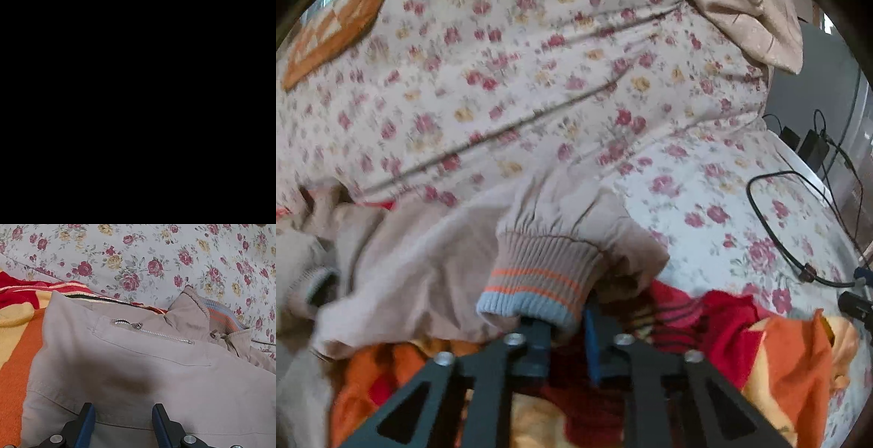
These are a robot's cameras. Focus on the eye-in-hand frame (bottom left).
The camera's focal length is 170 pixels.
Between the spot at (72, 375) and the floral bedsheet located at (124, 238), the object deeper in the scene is the floral bedsheet located at (124, 238).
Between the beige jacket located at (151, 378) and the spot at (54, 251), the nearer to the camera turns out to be the beige jacket located at (151, 378).
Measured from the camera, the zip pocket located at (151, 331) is 19.4cm away.
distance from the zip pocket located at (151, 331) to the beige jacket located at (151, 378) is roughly 7.1cm
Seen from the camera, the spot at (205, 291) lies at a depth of 27.2cm.
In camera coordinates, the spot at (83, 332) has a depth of 14.4cm.
